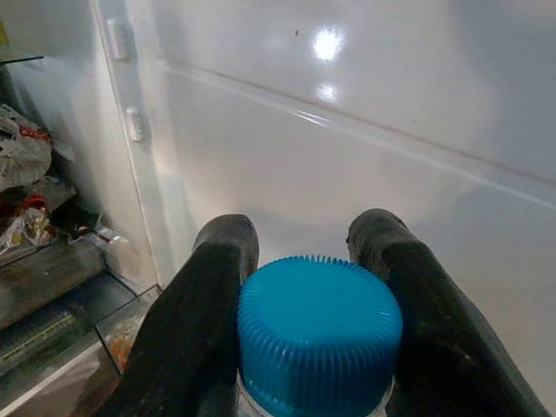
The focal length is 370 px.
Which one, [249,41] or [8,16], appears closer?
[249,41]

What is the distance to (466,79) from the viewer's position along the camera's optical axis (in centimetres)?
15.3

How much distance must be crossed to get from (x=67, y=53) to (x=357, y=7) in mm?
402

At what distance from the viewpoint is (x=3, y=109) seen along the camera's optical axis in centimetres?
52.4

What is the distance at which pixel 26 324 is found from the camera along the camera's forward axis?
0.56 m

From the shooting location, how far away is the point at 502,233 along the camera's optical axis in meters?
0.17

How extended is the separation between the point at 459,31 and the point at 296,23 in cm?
8.6

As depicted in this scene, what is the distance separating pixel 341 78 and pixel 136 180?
29.8cm

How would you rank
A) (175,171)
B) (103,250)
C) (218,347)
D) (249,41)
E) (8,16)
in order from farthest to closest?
(103,250), (8,16), (175,171), (249,41), (218,347)

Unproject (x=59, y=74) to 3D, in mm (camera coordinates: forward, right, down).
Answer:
(467, -282, -173)

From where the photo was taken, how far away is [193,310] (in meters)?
0.06

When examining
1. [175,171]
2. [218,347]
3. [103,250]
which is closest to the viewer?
[218,347]

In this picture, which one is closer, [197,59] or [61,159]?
[197,59]

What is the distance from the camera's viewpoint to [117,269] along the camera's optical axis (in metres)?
0.64

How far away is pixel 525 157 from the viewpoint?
0.498 feet

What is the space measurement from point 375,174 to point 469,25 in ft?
0.28

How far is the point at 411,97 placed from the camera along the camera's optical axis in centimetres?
17.2

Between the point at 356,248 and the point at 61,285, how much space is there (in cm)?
64.0

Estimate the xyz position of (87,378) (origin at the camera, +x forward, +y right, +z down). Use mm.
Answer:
(541, -282, 252)

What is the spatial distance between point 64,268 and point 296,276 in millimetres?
634

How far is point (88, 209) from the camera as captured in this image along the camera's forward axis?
578mm

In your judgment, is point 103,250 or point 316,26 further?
point 103,250

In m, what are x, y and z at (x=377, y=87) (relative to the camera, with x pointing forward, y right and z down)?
(0.182, 0.049, -0.060)
